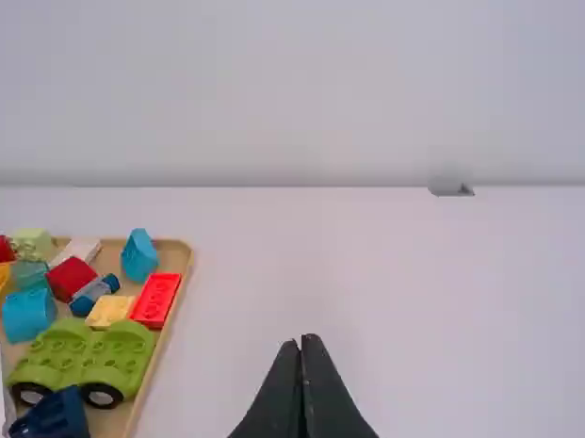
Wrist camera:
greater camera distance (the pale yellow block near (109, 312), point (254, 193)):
point (254, 193)
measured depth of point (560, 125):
55.4 centimeters
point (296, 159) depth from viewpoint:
57.6 centimeters
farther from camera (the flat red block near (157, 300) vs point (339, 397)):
the flat red block near (157, 300)
